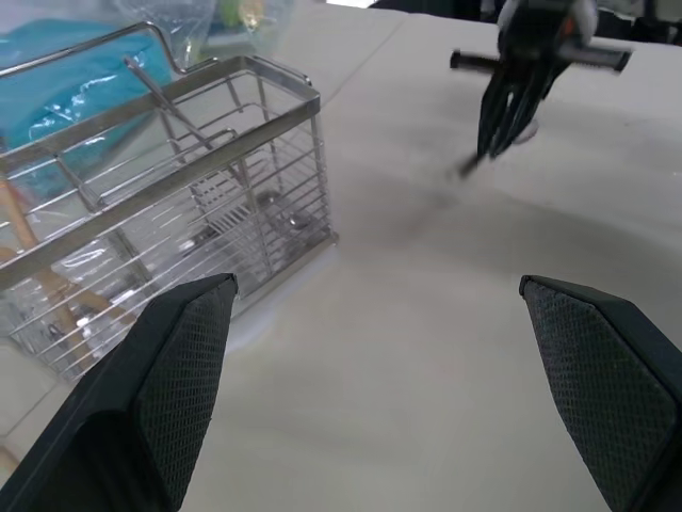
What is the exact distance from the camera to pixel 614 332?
0.07 m

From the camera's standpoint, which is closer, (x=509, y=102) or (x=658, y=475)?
(x=658, y=475)

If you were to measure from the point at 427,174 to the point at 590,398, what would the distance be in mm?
330

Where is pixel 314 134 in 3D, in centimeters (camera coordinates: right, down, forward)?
(-1.6, -7.3, 25.2)

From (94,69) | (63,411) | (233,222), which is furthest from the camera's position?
(94,69)

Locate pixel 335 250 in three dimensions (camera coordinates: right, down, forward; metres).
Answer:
(-0.005, -0.006, 0.343)

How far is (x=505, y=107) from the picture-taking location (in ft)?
1.01

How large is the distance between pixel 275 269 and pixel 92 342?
0.417 ft

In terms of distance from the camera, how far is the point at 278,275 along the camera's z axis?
0.32 m

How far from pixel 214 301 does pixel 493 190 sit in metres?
0.33

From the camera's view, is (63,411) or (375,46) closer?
(63,411)

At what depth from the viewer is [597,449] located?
2.86 inches

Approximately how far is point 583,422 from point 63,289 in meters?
0.24

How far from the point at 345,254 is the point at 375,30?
44.0 cm

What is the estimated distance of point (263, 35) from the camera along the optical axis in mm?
557

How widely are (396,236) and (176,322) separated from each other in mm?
286

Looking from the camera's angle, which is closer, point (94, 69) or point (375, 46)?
point (94, 69)

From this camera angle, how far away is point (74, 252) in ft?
0.57

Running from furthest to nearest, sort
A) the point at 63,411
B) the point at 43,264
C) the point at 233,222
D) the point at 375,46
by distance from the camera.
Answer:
the point at 375,46
the point at 233,222
the point at 43,264
the point at 63,411

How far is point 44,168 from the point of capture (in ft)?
0.75

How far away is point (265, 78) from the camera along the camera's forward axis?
0.27 metres

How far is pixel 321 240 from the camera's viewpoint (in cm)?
33.5

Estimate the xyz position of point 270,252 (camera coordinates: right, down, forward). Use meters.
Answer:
(-0.052, -0.004, 0.306)
